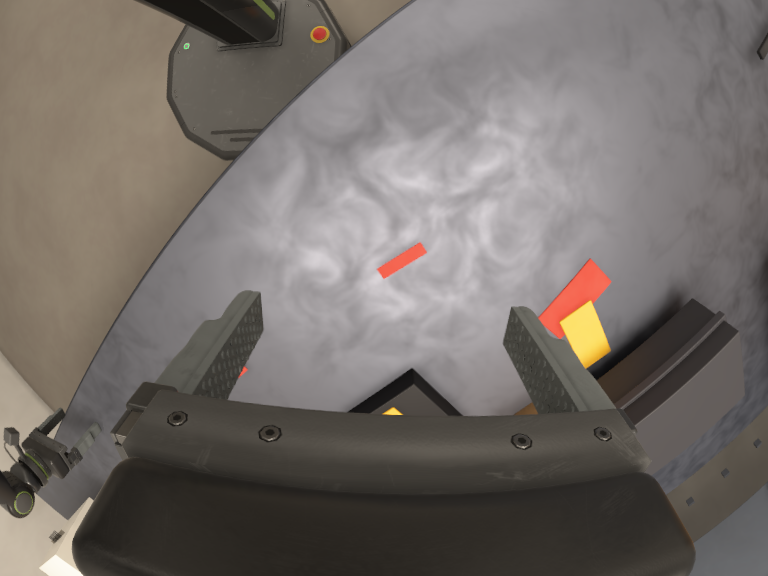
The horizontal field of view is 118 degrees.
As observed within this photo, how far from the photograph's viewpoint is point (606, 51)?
303 millimetres

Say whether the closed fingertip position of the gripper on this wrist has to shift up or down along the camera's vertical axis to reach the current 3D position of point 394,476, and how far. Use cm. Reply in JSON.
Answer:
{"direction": "down", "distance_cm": 1.9}

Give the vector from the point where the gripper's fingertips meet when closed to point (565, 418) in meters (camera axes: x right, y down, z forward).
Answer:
(0.040, 0.016, -0.089)

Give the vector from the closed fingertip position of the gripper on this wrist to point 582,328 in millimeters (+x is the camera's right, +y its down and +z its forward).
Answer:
(253, 38, 265)

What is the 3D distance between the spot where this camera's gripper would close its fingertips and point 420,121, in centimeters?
25.6

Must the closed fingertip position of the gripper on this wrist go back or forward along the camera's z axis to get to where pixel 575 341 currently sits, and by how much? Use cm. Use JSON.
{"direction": "forward", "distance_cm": 27.3}

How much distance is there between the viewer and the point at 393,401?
1.415 feet

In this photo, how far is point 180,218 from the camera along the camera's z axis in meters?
1.21

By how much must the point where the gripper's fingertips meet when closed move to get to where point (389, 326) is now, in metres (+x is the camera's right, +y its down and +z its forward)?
(0.005, 0.031, 0.268)

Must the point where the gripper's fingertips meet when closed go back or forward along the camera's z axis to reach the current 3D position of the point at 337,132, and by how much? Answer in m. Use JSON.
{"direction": "forward", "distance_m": 0.184}

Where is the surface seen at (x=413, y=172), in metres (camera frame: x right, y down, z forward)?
(0.030, -0.117, 0.363)

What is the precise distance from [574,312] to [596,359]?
9.5 cm

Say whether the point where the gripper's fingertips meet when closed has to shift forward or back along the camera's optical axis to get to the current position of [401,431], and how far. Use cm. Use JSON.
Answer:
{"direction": "back", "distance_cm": 9.3}

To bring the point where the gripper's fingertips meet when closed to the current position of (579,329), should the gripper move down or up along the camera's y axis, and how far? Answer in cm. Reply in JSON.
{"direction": "down", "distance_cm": 3.9}

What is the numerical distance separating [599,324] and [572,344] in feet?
0.15

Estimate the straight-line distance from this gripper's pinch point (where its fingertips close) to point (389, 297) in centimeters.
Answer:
25.4

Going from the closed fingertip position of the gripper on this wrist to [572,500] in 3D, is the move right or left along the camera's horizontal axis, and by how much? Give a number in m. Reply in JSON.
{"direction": "right", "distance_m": 0.032}

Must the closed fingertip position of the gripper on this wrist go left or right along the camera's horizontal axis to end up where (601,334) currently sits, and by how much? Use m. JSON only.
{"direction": "right", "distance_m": 0.287}

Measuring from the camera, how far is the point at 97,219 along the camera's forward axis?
1.19 m

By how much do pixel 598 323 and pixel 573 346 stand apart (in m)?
0.04
